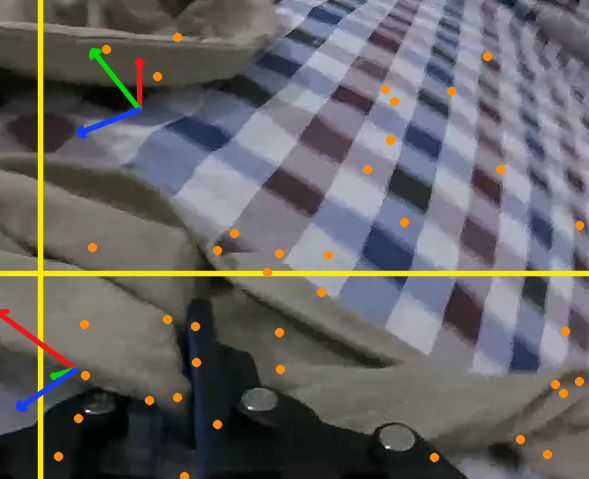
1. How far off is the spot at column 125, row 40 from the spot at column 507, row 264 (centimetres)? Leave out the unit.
22.1
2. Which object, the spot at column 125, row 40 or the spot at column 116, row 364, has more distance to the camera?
spot at column 125, row 40
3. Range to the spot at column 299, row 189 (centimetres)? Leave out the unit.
19.5
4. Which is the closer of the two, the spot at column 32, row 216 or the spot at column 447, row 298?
spot at column 32, row 216
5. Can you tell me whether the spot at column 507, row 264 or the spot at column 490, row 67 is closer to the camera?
spot at column 507, row 264
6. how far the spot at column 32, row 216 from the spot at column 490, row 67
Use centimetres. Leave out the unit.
41.2
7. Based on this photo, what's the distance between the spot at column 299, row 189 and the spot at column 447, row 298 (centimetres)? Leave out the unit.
8.4
